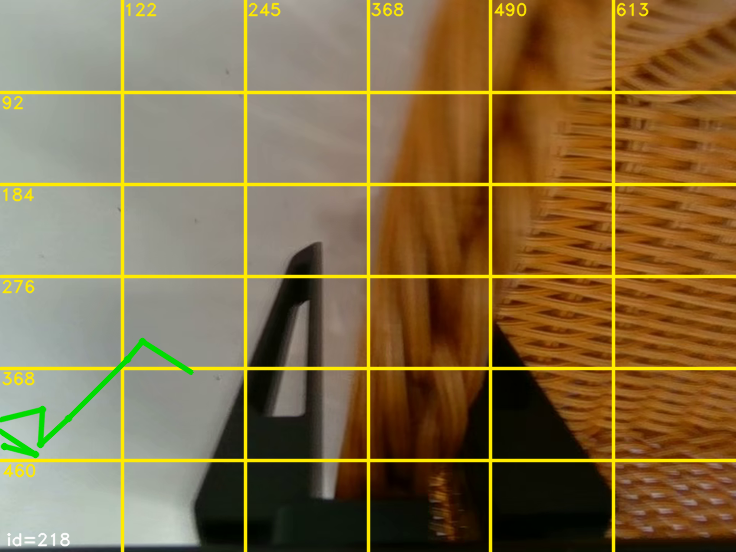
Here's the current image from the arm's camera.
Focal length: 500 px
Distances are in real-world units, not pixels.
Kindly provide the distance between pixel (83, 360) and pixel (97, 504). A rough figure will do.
Roughly 0.06m

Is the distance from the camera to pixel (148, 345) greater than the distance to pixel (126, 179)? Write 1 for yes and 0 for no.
1

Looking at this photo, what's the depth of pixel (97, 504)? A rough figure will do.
Roughly 0.17m

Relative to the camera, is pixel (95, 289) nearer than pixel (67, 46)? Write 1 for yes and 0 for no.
0

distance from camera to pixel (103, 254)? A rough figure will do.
Roughly 0.13m

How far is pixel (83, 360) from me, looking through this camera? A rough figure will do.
Roughly 0.14m

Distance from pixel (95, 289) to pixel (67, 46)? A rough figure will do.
Roughly 0.06m

